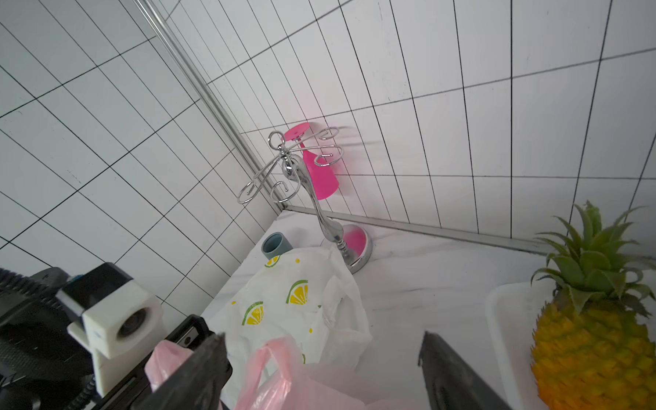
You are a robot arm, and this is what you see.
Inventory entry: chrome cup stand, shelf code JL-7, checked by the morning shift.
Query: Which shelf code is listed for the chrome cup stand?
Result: The listed shelf code is JL-7.
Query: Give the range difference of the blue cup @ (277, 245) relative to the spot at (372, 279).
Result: 6.2 inches.
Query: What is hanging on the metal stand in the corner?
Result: A bright pink cup is hanging on the metal stand.
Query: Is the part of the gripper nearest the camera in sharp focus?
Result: No, the dark gripper parts at the bottom edge look blurry.
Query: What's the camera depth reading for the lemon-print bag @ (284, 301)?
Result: 23.8 inches.
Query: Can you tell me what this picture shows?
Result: It shows a pale marble-look countertop against white tiled walls, with a metal stand holding a pink cup, a plastic bag with a citrus print, a small blue-grey cup and a pineapple-shaped object beside a white bin, with gripper parts in the foreground.
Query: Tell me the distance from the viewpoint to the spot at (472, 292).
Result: 18.4 inches.
